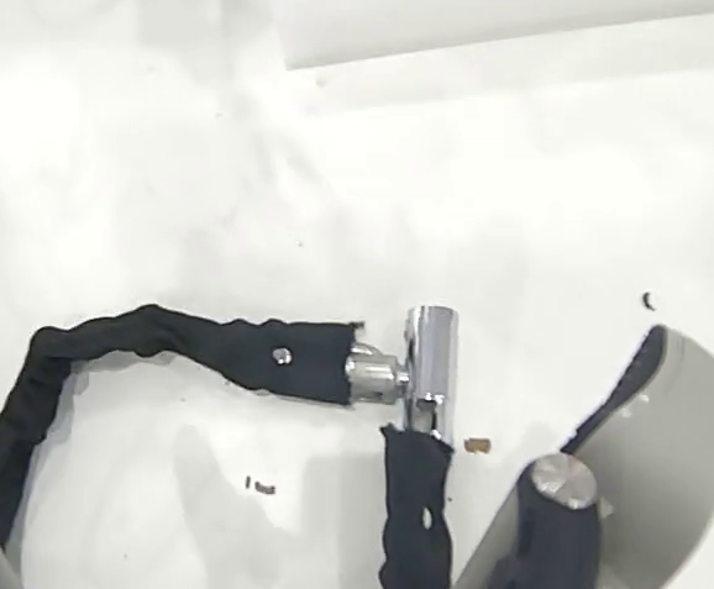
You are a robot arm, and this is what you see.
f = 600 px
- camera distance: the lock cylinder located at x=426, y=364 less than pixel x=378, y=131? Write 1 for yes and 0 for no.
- 1
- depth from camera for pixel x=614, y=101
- Around 26.0 cm
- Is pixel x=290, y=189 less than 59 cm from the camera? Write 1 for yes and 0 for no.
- 1
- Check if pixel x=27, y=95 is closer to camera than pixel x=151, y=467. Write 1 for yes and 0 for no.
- 0
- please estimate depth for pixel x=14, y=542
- Around 21.5 cm
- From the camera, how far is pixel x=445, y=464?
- Around 20.5 cm
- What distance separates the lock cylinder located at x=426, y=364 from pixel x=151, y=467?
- Around 11.3 cm
